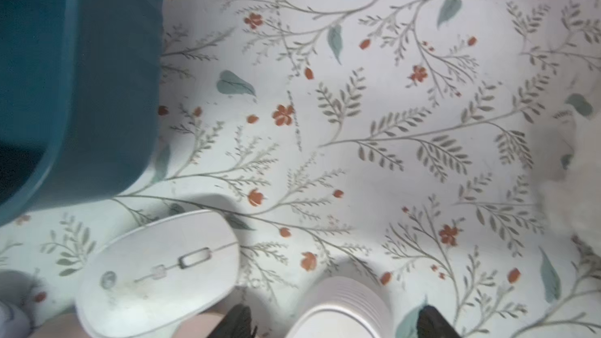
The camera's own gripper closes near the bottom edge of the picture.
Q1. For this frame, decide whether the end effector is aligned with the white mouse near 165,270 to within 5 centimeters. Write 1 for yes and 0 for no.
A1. 0

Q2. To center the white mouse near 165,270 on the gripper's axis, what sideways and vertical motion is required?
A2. Left: 9.9 centimeters, then down: 3.2 centimeters

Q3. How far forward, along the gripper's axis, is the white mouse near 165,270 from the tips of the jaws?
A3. Approximately 5.3 centimeters

